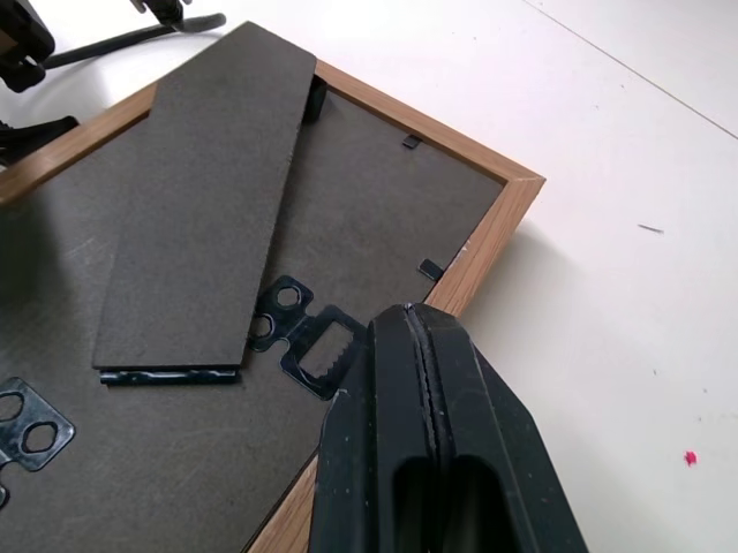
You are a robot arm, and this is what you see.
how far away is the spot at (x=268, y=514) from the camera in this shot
From the viewpoint of this photo, the spot at (x=268, y=514) is 0.09 m away.
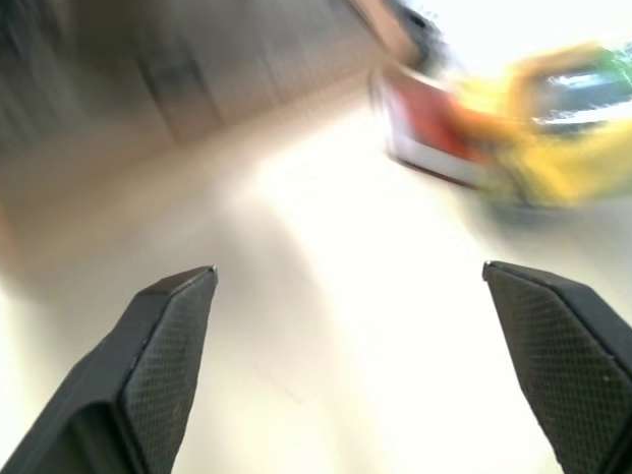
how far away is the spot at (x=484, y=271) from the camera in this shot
From the viewpoint of this photo, the spot at (x=484, y=271) is 0.10 m away.
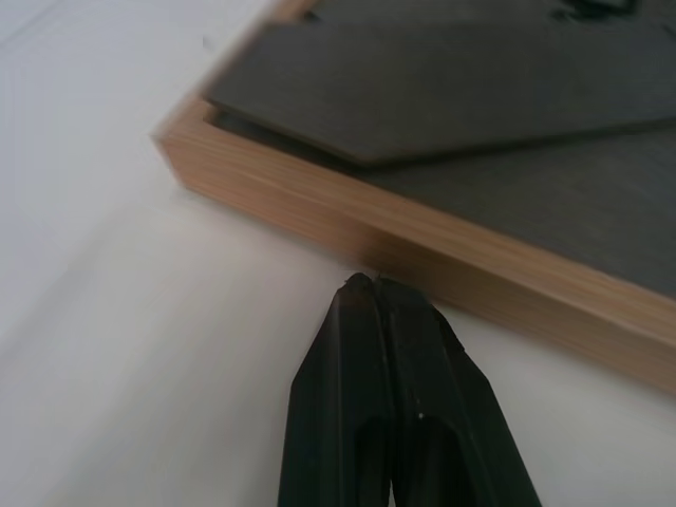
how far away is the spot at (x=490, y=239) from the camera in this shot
From the viewpoint of this photo, the spot at (x=490, y=239) is 0.08 m away.
